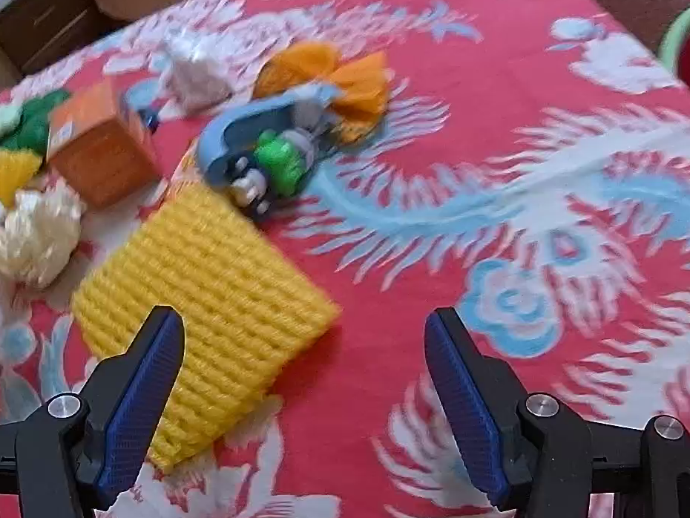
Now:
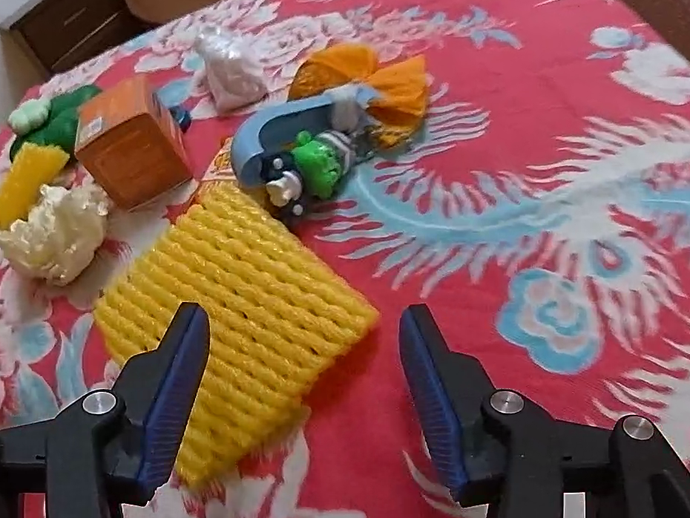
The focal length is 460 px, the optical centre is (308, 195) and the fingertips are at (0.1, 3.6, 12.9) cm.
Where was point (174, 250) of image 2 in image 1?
[146, 248]
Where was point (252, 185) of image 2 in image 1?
[218, 184]
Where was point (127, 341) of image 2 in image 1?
[103, 334]
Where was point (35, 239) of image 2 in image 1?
[12, 245]
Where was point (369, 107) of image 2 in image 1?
[329, 105]
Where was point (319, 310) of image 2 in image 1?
[283, 305]
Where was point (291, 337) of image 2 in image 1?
[254, 331]
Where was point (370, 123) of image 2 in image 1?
[331, 121]
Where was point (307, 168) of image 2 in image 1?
[270, 167]
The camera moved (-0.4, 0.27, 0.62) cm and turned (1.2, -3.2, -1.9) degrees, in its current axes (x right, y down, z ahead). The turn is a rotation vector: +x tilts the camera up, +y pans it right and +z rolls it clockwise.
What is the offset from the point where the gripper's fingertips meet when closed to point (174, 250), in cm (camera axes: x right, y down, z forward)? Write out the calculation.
Same point in image 1: (146, 248)
Lens distortion: small
Without the rotation = (146, 248) rotated by (-1.2, 3.2, 1.9) degrees = (172, 252)
Shift in x = 172 − 174 = -2 px, too small to triangulate
Depth by eye ≈ 15.4 cm
Right of the camera = (x − centre x) × depth / focal length = (174 − 308) × 15.4 / 460 = -4.5 cm
Down from the camera = (y − centre y) × depth / focal length = (250 − 195) × 15.4 / 460 = 1.8 cm
From the fingertips = (right, down, depth) − fingertips = (-4.5, 1.8, 15.4) − (0.1, 3.6, 12.9) = (-4.6, -1.8, 2.5) cm
Would the fingertips close on that exact spot? no
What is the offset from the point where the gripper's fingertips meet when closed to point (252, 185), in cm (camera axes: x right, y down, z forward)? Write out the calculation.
Same point in image 1: (218, 184)
Lens distortion: small
Without the rotation = (218, 184) rotated by (-1.2, 3.2, 1.9) degrees = (245, 191)
Shift in x = 245 − 252 = -7 px, too small to triangulate
Depth by eye ≈ 17.3 cm
Right of the camera = (x − centre x) × depth / focal length = (252 − 308) × 17.3 / 460 = -2.1 cm
Down from the camera = (y − centre y) × depth / focal length = (185 − 195) × 17.3 / 460 = -0.4 cm
From the fingertips = (right, down, depth) − fingertips = (-2.1, -0.4, 17.3) − (0.1, 3.6, 12.9) = (-2.2, -4.0, 4.4) cm
Would the fingertips close on that exact spot? no
